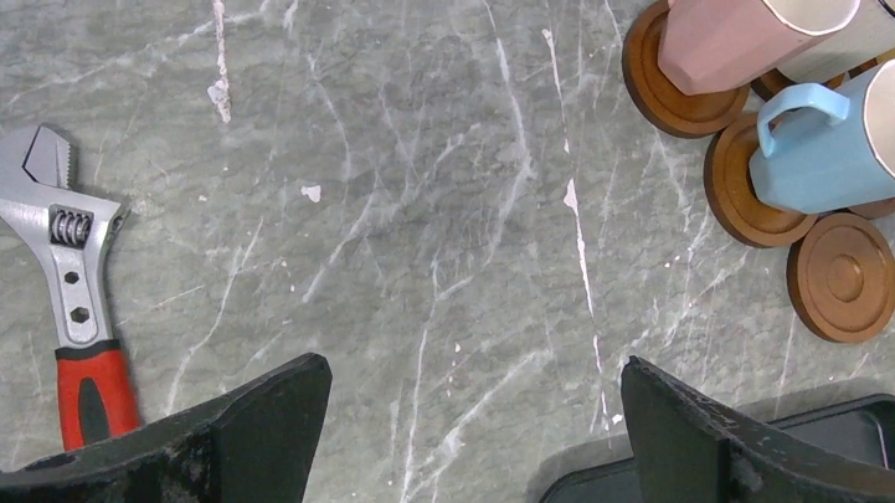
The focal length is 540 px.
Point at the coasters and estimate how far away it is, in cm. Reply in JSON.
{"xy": [843, 277], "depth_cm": 44.8}
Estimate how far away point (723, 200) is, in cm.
41.3
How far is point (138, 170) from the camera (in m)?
0.313
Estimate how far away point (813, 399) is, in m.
0.438
